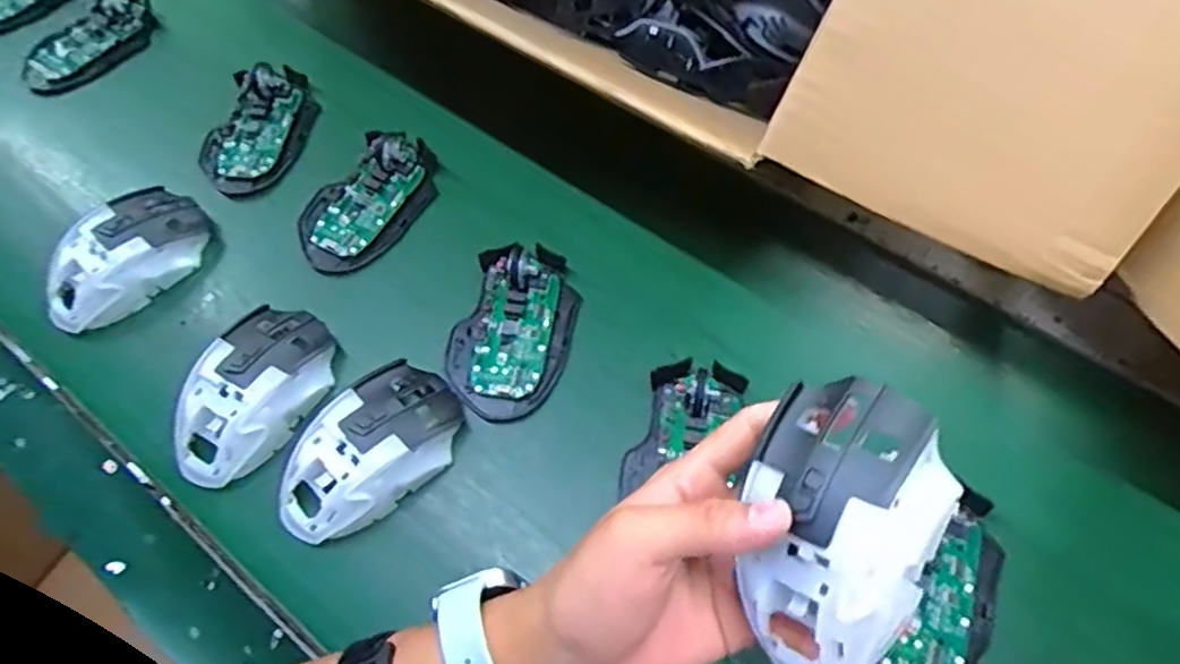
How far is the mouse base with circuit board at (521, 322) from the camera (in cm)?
46.3
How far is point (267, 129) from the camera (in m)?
0.55
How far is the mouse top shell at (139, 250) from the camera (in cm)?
50.6
